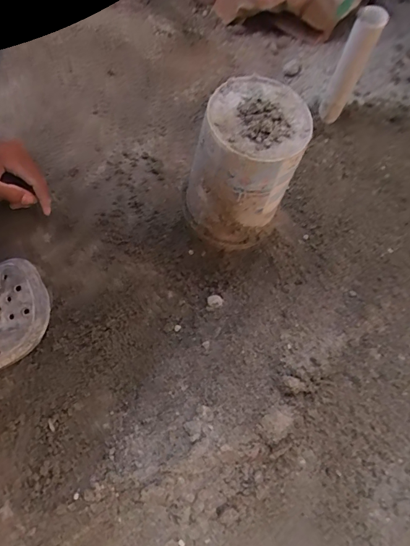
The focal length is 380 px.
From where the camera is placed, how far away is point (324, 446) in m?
0.423

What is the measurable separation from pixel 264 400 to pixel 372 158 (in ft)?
1.385

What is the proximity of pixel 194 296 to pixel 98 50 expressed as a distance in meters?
0.483

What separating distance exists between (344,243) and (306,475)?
0.314m

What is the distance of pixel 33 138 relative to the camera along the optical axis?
1.987 ft

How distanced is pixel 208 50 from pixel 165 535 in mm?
738

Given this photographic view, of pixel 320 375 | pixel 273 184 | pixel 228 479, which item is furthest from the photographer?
pixel 320 375

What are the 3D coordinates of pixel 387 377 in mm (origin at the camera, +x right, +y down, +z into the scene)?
(227, 131, 475)

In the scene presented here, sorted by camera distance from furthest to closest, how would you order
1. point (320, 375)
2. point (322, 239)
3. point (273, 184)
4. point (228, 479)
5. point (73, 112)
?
1. point (73, 112)
2. point (322, 239)
3. point (320, 375)
4. point (228, 479)
5. point (273, 184)

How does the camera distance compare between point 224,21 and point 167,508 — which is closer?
point 167,508

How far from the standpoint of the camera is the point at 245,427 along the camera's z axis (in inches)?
15.77

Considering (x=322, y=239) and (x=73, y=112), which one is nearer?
(x=322, y=239)

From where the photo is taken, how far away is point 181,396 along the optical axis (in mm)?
438

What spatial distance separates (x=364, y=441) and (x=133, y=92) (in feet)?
2.033

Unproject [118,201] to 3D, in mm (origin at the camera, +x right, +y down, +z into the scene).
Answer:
(-127, -105, 560)

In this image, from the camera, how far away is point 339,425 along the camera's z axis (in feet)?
1.427

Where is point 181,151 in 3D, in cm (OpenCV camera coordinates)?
(-3.7, -19.3, 60.4)

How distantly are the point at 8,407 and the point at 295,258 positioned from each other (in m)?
0.412

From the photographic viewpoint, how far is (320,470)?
1.380 feet

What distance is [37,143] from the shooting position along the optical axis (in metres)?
0.602

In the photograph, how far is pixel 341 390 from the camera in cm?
45.5

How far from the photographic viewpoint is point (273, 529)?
1.339ft

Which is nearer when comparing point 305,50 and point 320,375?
point 320,375
